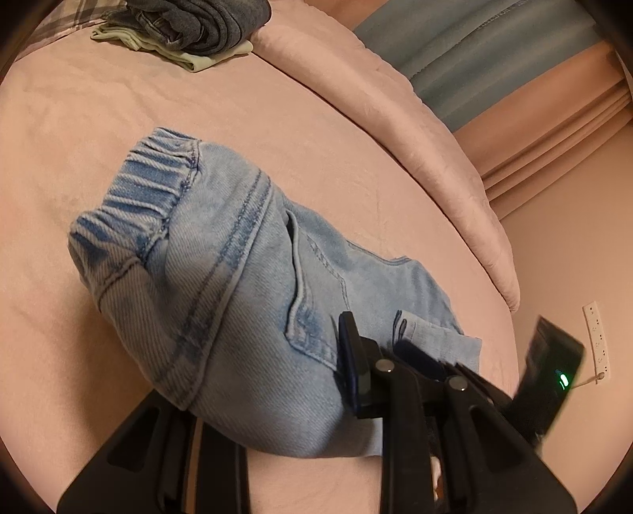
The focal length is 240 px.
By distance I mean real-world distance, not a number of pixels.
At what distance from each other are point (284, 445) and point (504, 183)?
1735 mm

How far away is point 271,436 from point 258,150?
8.44 inches

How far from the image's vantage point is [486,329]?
441 millimetres

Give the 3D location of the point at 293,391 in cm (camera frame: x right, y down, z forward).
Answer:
(-0.9, 4.4, 7.5)

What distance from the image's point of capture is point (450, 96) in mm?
890

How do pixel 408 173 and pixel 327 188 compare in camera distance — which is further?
pixel 408 173

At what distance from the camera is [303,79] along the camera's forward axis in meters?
0.342

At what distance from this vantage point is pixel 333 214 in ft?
0.784

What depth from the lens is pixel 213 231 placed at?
9.2 centimetres

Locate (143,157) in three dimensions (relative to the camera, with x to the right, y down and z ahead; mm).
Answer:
(-81, -49, 84)

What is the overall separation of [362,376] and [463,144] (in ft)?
4.806

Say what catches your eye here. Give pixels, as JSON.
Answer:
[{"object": "pink bed sheet", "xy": [79, 158]}]

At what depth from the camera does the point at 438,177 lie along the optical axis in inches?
17.97

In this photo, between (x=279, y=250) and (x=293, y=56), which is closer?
(x=279, y=250)

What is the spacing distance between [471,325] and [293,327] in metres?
0.424

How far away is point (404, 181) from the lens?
42.7 centimetres

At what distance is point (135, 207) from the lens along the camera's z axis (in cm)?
7.7

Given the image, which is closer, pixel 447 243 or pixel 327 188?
pixel 327 188
